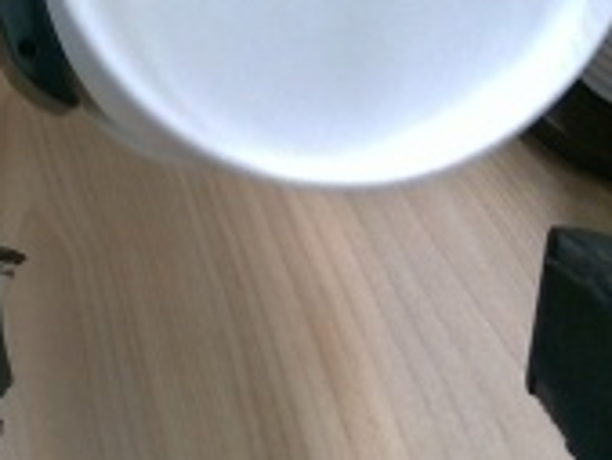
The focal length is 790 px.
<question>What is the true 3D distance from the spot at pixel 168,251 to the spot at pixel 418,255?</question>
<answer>76 millimetres</answer>
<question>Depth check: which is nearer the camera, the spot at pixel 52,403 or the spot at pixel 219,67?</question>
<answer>the spot at pixel 219,67</answer>
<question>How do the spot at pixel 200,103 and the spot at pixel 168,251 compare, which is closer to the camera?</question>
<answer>the spot at pixel 200,103</answer>
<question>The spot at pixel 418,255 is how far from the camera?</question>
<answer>239 millimetres</answer>
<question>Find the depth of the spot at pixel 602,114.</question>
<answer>249 millimetres</answer>
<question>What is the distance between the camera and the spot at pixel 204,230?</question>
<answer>249 millimetres</answer>
